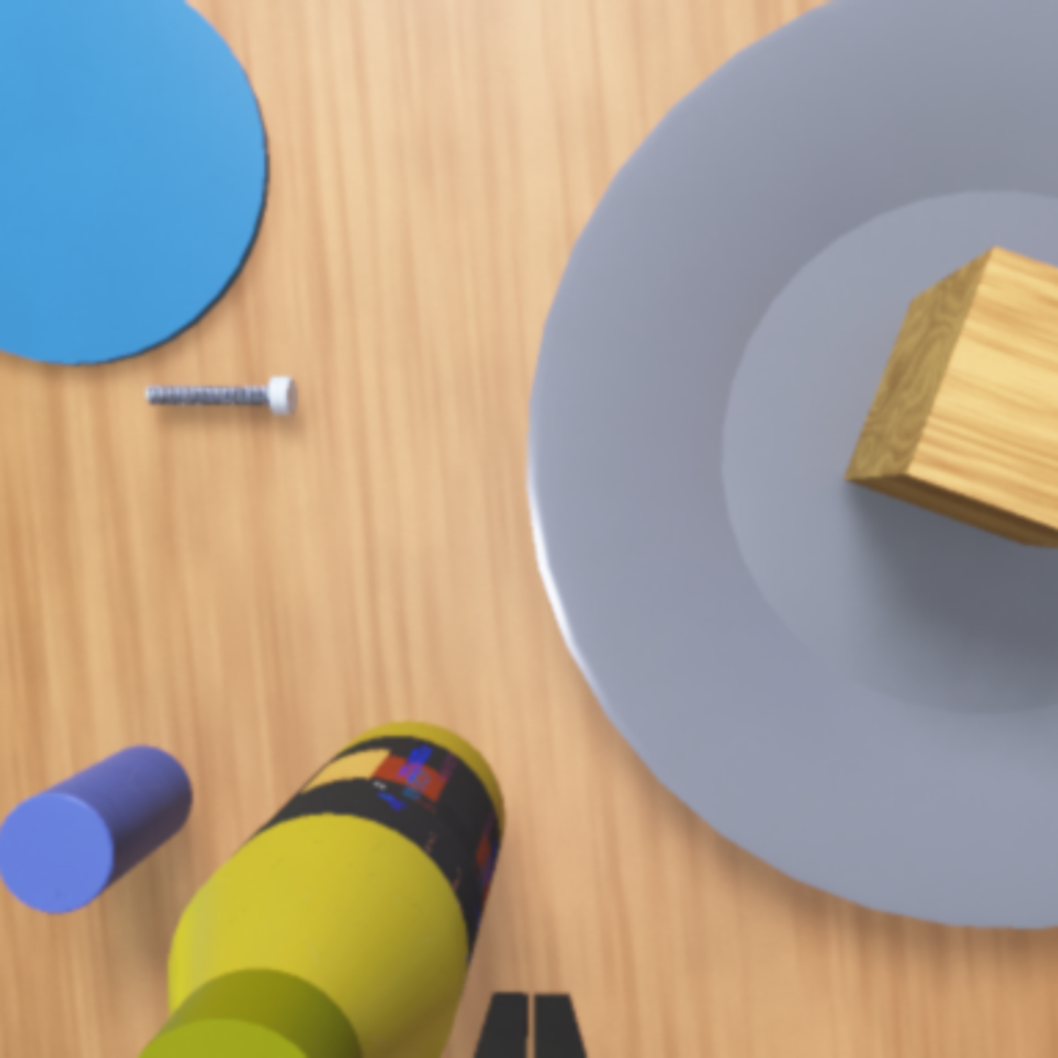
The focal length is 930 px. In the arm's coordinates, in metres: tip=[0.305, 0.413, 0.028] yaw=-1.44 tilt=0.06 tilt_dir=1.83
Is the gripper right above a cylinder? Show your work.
Cylinder: pixel (92, 827)
Where the gripper would land: (555, 822)
Gap right in the picture: about -0.099 m
Gap up in the picture: about 0.011 m
Picture right, in the arm's axes = (cos(yaw), sin(yaw)) = (cos(-1.44), sin(-1.44)) = (0.130, -0.991)
Picture up, in the arm's axes = (-sin(yaw), cos(yaw)) = (0.991, 0.130)
Move = gap right * picture right + gap up * picture up = -0.099 * (0.130, -0.991) + 0.011 * (0.991, 0.130) = (-0.002, 0.100) m
New position = tip + move = (0.305, 0.413) + (-0.002, 0.100) = (0.303, 0.513) m
Distance to move = sqrt((-0.002)^2 + 0.100^2) = 0.100 m
Lined up (within 0.02 m)? 0.100 >= 0.02, so no
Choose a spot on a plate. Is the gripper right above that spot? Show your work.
Plate: pixel (861, 610)
Where the gripper would land: (555, 822)
Gap right in the picture: about 0.075 m
Gap up in the picture: about 0.057 m
Picture right, in the arm's axes = (cos(yaw), sin(yaw)) = (cos(-1.44), sin(-1.44)) = (0.130, -0.991)
Picture up, in the arm's axes = (-sin(yaw), cos(yaw)) = (0.991, 0.130)
Move = gap right * picture right + gap up * picture up = 0.075 * (0.130, -0.991) + 0.057 * (0.991, 0.130) = (0.066, -0.067) m
New position = tip + move = (0.305, 0.413) + (0.066, -0.067) = (0.371, 0.346) m
Distance to move = sqrt(0.066^2 + (-0.067)^2) = 0.094 m
Lined up (within 0.02 m)? 0.094 >= 0.02, so no
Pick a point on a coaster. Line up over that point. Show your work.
Coaster: pixel (75, 172)
Where the gripper would land: (555, 822)
Gap right in the picture: about -0.123 m
Gap up in the picture: about 0.166 m
Picture right, in the arm's axes = (cos(yaw), sin(yaw)) = (cos(-1.44), sin(-1.44)) = (0.130, -0.991)
Picture up, in the arm's axes = (-sin(yaw), cos(yaw)) = (0.991, 0.130)
Move = gap right * picture right + gap up * picture up = -0.123 * (0.130, -0.991) + 0.166 * (0.991, 0.130) = (0.149, 0.143) m
New position = tip + move = (0.305, 0.413) + (0.149, 0.143) = (0.454, 0.556) m
Distance to move = sqrt(0.149^2 + 0.143^2) = 0.207 m
Already lined up (within 0.02 m)? 0.207 >= 0.02, so no
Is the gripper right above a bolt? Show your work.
Bolt: pixel (213, 395)
Where the gripper would land: (555, 822)
Gap right in the picture: about -0.087 m
Gap up in the picture: about 0.108 m
Picture right, in the arm's axes = (cos(yaw), sin(yaw)) = (cos(-1.44), sin(-1.44)) = (0.130, -0.991)
Picture up, in the arm's axes = (-sin(yaw), cos(yaw)) = (0.991, 0.130)
Move = gap right * picture right + gap up * picture up = -0.087 * (0.130, -0.991) + 0.108 * (0.991, 0.130) = (0.096, 0.100) m
New position = tip + move = (0.305, 0.413) + (0.096, 0.100) = (0.401, 0.513) m
Distance to move = sqrt(0.096^2 + 0.100^2) = 0.139 m
Lined up (within 0.02 m)? 0.139 >= 0.02, so no
